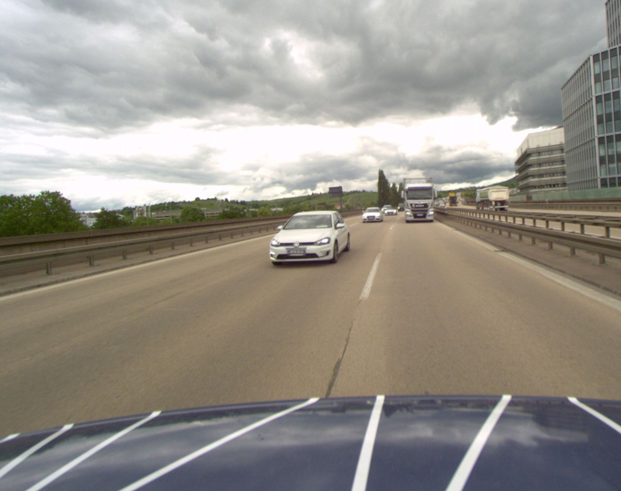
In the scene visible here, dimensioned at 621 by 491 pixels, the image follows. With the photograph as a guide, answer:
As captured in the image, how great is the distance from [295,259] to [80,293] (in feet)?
15.2

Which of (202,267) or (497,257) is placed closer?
(497,257)

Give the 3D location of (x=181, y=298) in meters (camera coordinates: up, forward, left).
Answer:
(-1.00, 8.08, 2.39)

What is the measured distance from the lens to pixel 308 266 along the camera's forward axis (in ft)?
34.0

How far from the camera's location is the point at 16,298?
9.39 metres

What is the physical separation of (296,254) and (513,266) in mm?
5475

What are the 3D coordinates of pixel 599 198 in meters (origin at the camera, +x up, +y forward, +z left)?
(4.47, 32.21, -28.79)

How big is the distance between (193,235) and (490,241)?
12.2 m

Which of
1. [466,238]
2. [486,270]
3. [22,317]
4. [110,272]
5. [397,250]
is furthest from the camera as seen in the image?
[466,238]

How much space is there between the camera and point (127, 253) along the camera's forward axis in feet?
43.8

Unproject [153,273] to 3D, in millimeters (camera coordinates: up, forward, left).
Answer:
(-702, 11793, 4237)

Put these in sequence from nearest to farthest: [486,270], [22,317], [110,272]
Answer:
[22,317], [486,270], [110,272]

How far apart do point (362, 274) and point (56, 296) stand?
259 inches

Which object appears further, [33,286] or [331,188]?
[331,188]

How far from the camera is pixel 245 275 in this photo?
10.3 m

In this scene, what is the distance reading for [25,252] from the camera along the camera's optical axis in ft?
38.6

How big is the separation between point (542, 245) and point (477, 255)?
2.41m

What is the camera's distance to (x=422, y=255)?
1140 centimetres

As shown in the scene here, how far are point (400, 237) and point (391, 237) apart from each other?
0.44 metres

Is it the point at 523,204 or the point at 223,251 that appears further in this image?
the point at 523,204

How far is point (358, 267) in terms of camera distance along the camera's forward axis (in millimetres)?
10174

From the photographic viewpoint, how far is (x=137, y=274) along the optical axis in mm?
11721

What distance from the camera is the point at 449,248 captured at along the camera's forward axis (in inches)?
497
